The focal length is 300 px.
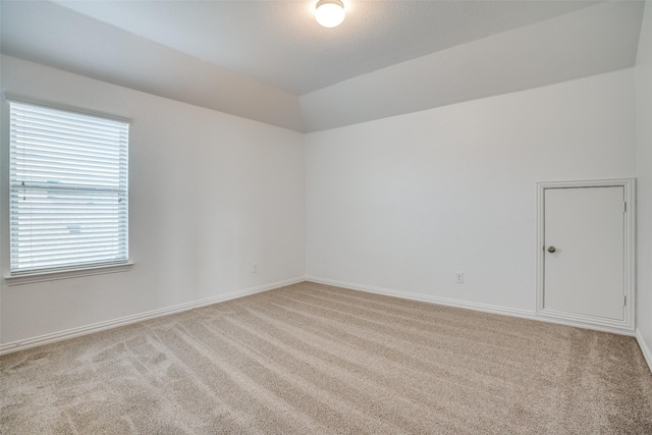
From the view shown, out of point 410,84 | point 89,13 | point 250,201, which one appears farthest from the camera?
point 250,201

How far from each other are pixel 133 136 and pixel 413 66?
128 inches

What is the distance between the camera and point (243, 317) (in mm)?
3559

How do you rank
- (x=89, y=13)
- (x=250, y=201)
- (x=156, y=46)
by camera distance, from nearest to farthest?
(x=89, y=13), (x=156, y=46), (x=250, y=201)

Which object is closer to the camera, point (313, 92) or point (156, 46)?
point (156, 46)

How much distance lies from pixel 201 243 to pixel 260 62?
2345mm

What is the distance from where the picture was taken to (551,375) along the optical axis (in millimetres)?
2277

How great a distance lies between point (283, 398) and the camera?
2.00 m

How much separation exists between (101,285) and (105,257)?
0.30m

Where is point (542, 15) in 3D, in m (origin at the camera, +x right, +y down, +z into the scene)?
(1.85, -1.73, 2.59)

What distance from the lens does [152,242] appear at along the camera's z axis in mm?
3523

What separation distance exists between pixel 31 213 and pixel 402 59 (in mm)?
4014

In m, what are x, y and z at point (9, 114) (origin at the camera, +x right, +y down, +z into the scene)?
(-2.76, -0.90, 2.64)

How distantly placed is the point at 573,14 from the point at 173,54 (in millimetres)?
3718

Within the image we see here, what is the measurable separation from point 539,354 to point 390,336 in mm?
1265

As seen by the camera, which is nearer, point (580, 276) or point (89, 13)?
point (89, 13)

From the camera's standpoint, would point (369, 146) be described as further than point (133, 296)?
Yes

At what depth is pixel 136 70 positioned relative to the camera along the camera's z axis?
312 centimetres

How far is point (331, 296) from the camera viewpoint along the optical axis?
14.5 ft

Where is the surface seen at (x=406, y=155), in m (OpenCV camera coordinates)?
(1.15, -0.89, 4.32)

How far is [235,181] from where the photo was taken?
436cm

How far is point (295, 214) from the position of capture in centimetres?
531

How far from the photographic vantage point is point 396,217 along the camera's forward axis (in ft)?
14.5
